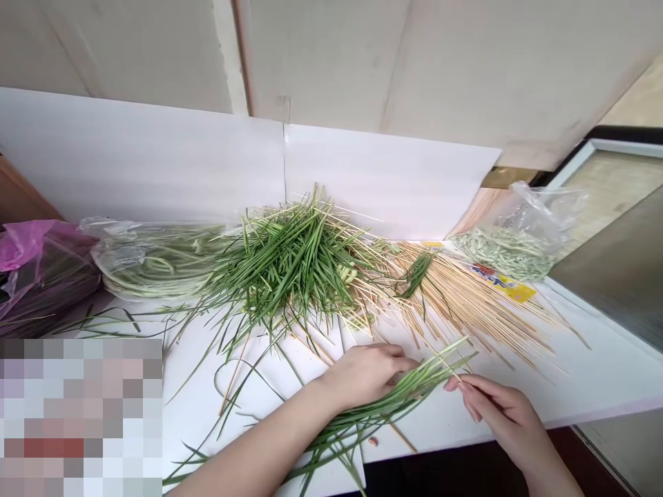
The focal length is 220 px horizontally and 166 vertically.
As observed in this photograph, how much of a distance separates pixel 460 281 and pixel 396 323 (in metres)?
0.242

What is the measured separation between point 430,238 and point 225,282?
0.625m

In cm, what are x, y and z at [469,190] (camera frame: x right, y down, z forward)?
(38.2, -21.2, 59.3)

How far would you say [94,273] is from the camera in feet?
1.336

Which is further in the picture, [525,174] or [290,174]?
[525,174]

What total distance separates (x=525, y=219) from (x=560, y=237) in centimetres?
8.9

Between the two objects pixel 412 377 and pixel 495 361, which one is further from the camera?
pixel 495 361

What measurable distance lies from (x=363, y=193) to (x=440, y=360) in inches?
19.62

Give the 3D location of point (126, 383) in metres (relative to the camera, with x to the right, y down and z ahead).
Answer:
(-0.355, 0.311, 0.395)

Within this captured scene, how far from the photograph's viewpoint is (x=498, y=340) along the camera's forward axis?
394mm

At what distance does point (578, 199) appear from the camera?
486mm

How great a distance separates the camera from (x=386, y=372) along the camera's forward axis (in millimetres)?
265

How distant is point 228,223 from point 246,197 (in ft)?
0.306

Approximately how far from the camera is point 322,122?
467mm

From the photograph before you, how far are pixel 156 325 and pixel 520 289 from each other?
767mm

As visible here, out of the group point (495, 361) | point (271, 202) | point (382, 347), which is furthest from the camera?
point (271, 202)

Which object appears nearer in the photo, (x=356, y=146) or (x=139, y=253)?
(x=139, y=253)

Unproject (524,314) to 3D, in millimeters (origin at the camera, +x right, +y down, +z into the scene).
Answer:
(417, 191, 450)

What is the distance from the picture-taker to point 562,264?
1.909ft

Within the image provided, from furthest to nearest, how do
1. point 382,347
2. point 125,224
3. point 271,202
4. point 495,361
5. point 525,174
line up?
point 525,174 → point 271,202 → point 125,224 → point 495,361 → point 382,347

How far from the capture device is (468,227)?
71.4 centimetres

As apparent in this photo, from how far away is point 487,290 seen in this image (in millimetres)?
507

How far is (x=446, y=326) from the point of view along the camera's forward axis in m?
0.413
